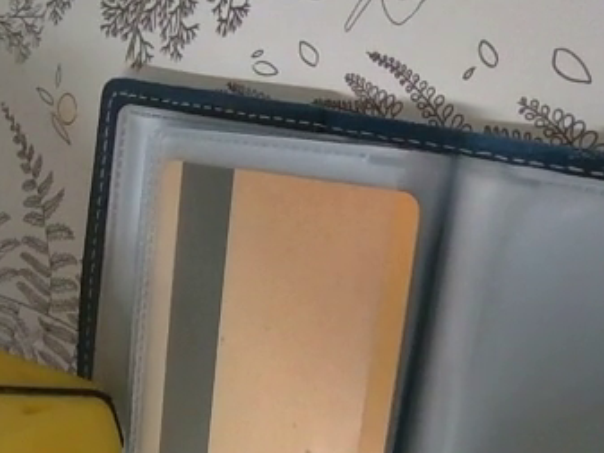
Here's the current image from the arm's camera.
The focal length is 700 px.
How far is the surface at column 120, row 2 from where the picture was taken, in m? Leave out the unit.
0.161
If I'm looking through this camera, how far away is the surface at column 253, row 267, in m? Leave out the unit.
0.116
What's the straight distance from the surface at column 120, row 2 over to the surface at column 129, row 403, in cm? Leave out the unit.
8.7
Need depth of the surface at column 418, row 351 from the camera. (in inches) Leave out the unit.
4.0
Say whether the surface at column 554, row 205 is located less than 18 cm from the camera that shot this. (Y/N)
Y.
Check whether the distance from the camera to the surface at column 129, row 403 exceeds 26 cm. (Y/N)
N.
